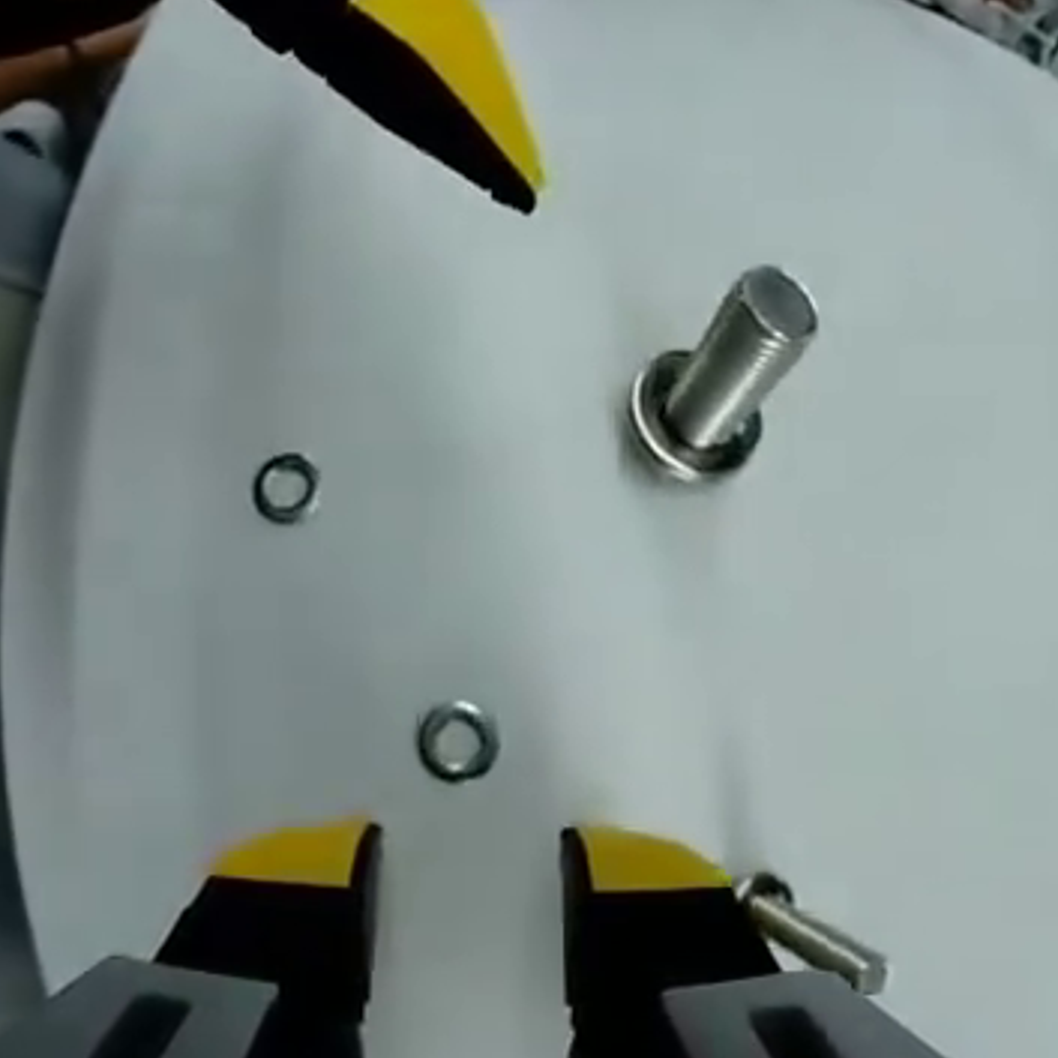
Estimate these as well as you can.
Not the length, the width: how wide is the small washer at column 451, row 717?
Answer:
~0.019 m
